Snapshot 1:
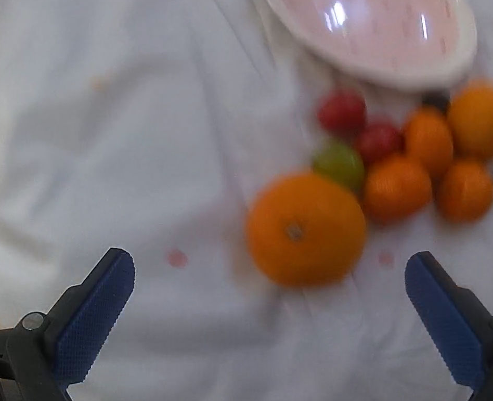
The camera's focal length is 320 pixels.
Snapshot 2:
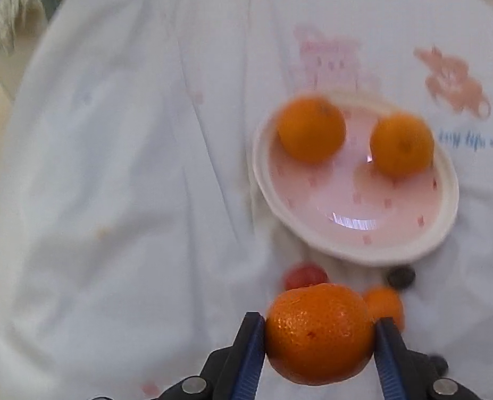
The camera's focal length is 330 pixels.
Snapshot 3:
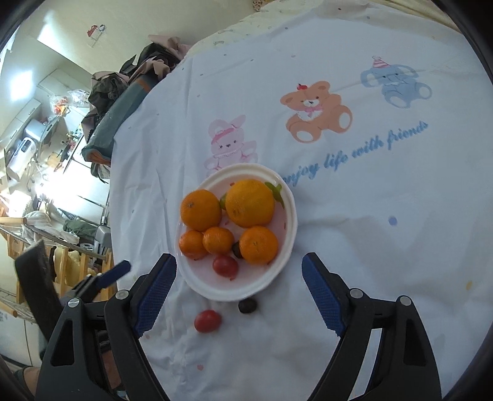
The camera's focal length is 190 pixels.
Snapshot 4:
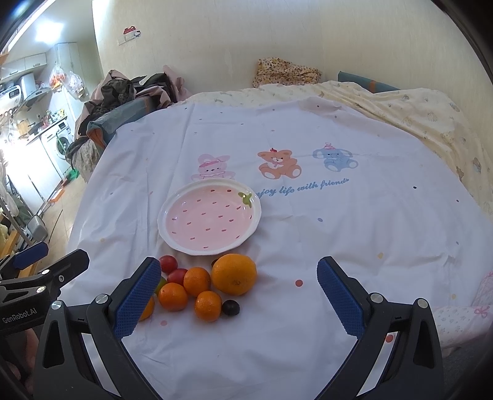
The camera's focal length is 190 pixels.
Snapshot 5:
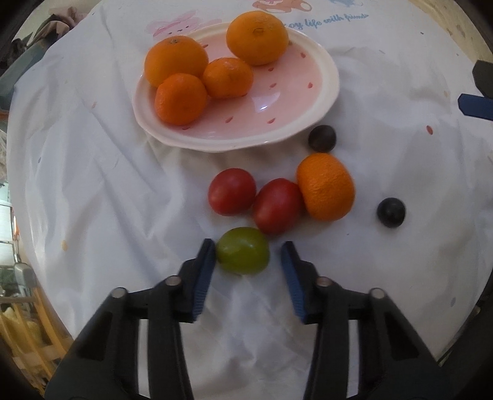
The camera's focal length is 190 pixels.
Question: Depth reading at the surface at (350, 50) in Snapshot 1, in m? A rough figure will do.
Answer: 0.22 m

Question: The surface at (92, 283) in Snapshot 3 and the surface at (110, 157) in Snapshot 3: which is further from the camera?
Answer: the surface at (110, 157) in Snapshot 3

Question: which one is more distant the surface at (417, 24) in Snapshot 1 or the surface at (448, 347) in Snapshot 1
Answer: the surface at (417, 24) in Snapshot 1

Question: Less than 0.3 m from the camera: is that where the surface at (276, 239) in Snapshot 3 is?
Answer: yes

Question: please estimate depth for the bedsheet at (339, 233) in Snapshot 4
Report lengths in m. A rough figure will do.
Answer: 0.29 m

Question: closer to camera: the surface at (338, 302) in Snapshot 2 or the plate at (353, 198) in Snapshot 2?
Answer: the surface at (338, 302) in Snapshot 2

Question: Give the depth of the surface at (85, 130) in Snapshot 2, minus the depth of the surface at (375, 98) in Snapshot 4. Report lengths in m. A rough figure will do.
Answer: -0.36 m

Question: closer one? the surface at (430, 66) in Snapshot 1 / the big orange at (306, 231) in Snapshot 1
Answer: the big orange at (306, 231) in Snapshot 1

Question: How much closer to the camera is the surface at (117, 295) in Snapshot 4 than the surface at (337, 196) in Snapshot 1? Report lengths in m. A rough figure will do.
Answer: 0.09 m

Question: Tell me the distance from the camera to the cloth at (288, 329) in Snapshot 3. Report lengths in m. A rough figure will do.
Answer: 0.17 m

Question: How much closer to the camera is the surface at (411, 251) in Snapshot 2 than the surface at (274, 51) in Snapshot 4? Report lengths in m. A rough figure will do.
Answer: 1.00 m

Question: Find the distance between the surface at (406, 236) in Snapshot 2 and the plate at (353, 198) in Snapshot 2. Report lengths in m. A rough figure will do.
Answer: 0.06 m

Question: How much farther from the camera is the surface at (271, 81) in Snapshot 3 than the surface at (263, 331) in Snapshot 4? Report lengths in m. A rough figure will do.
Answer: 0.13 m

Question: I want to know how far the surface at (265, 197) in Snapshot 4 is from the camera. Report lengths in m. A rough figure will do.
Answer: 0.39 m

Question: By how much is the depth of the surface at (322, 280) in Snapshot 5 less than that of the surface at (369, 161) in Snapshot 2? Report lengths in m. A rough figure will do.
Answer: 0.24 m

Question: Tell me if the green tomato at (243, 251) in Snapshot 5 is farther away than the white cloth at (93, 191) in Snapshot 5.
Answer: no

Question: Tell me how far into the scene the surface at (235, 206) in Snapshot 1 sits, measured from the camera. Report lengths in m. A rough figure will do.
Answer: 0.19 m

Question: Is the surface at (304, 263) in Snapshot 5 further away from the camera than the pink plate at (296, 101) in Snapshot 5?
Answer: no

